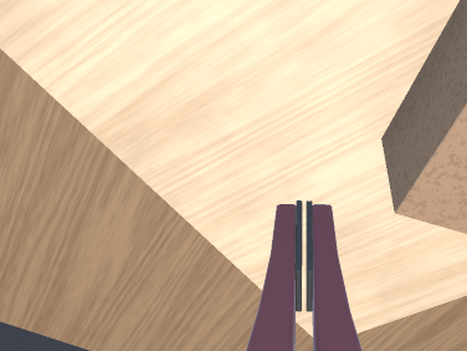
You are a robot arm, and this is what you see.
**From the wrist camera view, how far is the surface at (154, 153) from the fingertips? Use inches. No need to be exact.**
The surface at (154, 153) is 12 inches away.

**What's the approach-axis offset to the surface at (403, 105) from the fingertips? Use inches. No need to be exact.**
Roughly 8 inches ahead of the tips.

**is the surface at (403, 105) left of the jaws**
no

